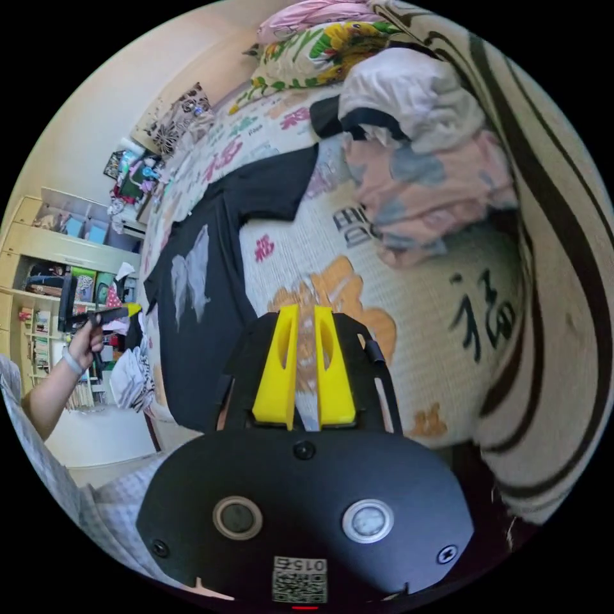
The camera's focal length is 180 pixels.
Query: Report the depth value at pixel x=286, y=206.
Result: 27.5cm.
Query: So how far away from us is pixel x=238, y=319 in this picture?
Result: 30.5cm.
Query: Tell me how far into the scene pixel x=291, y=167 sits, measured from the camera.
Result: 28.6cm.
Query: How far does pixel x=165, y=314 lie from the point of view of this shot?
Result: 45.9cm.
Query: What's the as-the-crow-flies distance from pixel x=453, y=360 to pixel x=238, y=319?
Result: 32.7cm.
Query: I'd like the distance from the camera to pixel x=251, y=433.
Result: 4.7cm.
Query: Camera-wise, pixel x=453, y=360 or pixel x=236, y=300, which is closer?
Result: Pixel x=453, y=360.
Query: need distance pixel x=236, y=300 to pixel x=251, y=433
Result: 29.2cm.
